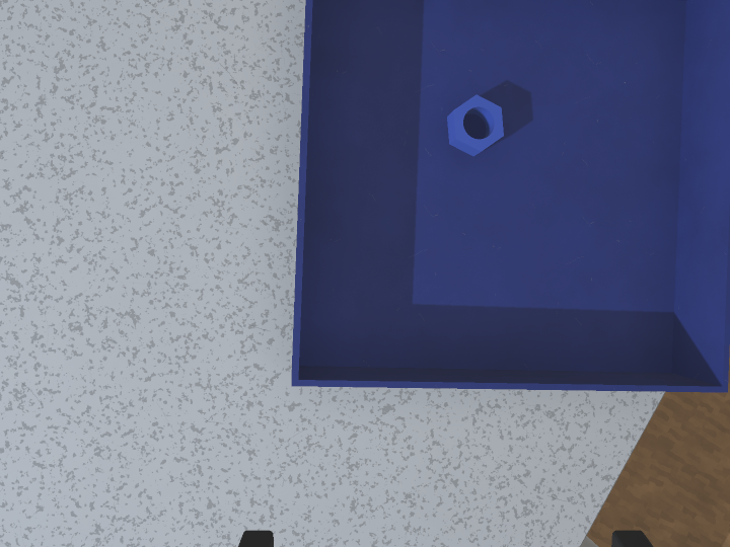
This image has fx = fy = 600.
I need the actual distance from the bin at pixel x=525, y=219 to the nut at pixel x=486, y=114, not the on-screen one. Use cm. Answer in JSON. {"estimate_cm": 7.5}
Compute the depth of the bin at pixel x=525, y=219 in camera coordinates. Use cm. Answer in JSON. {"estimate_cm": 41.1}
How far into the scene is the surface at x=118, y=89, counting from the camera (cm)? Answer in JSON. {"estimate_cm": 38.1}
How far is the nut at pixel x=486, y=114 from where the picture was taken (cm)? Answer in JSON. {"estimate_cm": 39.7}
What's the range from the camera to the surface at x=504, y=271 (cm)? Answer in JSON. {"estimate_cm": 40.9}
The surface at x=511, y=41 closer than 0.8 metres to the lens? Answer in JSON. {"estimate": true}
